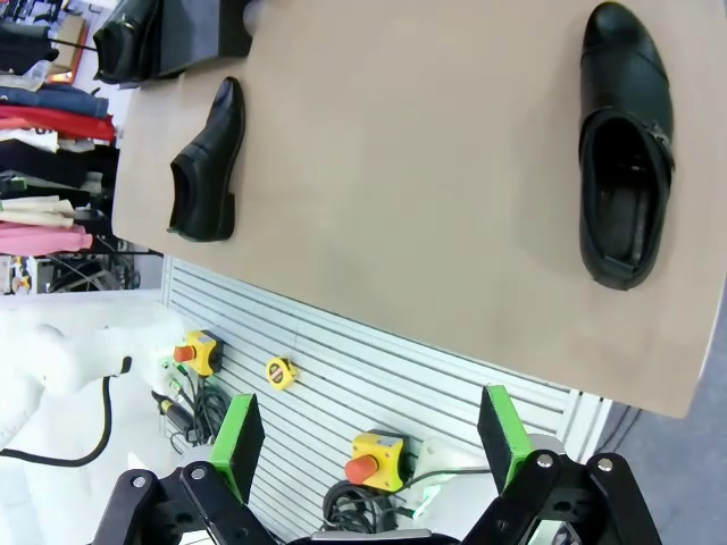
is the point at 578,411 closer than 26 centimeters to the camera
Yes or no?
No.

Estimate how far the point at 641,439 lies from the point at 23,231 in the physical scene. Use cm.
Approximately 245.5 centimeters.

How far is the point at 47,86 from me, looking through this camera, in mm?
Approximately 1237 millimeters.

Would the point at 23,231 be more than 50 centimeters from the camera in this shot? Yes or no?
Yes.

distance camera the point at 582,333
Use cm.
Approximately 35.4 centimeters.

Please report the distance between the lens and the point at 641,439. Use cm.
Approximately 101.4 centimeters.

